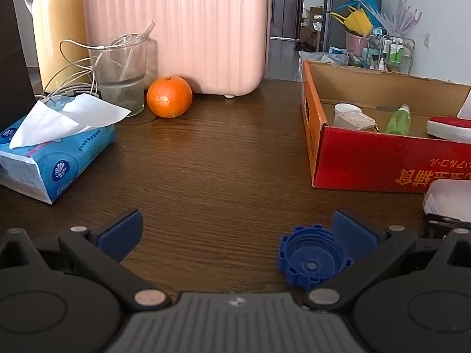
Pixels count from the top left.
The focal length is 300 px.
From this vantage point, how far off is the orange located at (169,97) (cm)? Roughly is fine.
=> 39
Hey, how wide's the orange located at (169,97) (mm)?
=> 64
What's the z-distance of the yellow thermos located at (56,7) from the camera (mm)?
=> 427
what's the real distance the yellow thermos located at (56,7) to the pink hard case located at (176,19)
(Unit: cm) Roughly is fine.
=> 24
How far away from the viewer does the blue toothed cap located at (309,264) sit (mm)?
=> 206
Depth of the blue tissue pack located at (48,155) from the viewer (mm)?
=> 242
